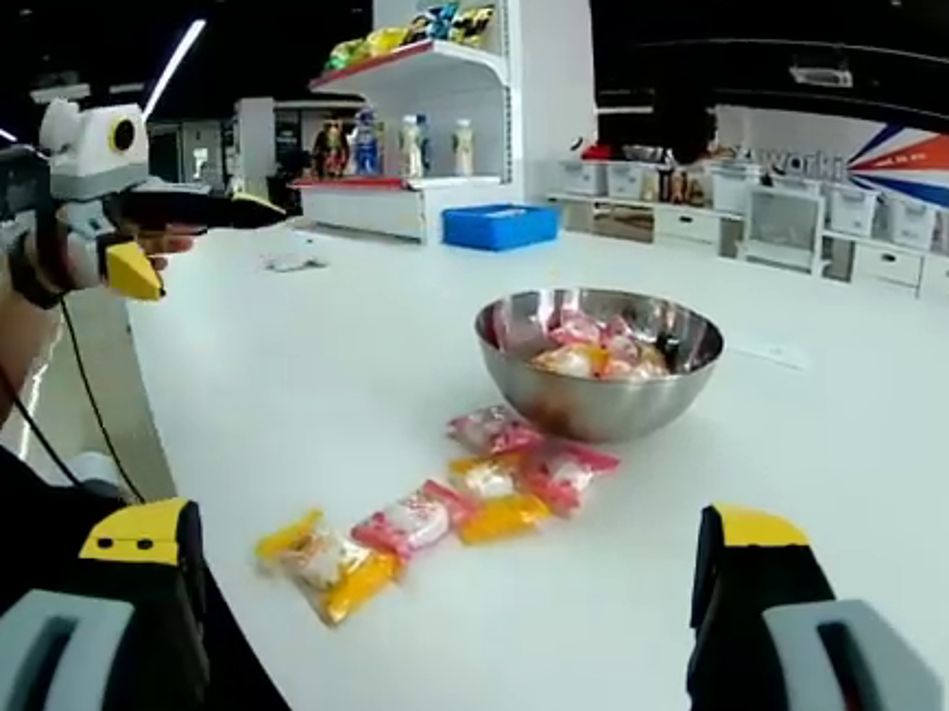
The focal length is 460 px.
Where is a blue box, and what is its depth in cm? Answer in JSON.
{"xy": [491, 227], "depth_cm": 106.6}
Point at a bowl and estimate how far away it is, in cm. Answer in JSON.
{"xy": [570, 406], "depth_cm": 27.8}
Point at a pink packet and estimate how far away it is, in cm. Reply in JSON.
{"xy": [433, 511], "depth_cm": 24.7}
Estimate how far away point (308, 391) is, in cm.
43.5
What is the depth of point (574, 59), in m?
3.238
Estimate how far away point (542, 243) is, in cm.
118.4
